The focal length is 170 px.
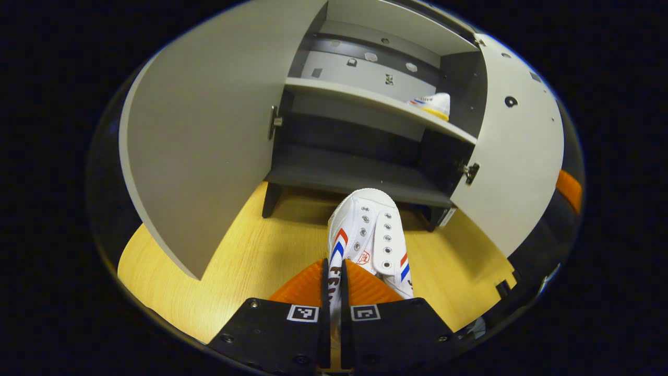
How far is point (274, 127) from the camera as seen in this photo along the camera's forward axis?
25.0cm

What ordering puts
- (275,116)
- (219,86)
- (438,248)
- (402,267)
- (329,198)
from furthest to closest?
1. (329,198)
2. (438,248)
3. (275,116)
4. (402,267)
5. (219,86)

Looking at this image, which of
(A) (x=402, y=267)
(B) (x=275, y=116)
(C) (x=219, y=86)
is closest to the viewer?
(C) (x=219, y=86)

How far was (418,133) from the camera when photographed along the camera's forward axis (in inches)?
20.62

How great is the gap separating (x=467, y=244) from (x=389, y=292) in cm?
48.9

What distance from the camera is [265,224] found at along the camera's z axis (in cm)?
32.7

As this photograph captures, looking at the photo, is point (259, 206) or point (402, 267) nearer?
point (402, 267)

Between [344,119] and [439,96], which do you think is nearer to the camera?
[439,96]

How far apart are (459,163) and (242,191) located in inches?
18.70

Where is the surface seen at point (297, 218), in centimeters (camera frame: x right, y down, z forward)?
(-8.2, 7.5, 36.7)

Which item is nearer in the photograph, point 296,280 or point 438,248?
point 296,280

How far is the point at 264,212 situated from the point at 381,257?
0.902ft

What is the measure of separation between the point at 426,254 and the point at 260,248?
360 millimetres

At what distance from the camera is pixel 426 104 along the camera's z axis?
27.2 centimetres

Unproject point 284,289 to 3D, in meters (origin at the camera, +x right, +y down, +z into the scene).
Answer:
(-0.031, 0.072, 0.085)

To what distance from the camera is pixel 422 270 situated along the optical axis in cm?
27.4

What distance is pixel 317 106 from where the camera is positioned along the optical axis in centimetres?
45.3

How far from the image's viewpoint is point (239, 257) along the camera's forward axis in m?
0.24

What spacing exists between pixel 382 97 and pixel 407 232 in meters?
0.36

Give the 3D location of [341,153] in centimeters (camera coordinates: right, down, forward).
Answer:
(2.6, -12.8, 50.9)

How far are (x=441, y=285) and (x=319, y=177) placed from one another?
1.201 ft

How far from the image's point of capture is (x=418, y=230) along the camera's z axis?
0.40 meters

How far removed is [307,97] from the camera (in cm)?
43.5
